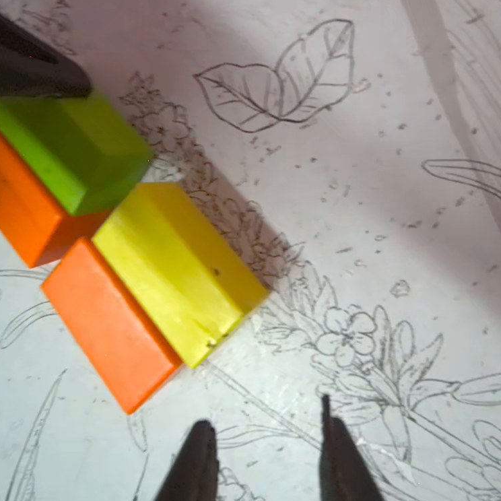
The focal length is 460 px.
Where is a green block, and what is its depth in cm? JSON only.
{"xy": [72, 139], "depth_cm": 17.1}
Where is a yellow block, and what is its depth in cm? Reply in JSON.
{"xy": [176, 262], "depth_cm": 16.2}
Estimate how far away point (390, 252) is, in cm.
16.8
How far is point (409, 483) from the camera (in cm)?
16.7
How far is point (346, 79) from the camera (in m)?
0.172
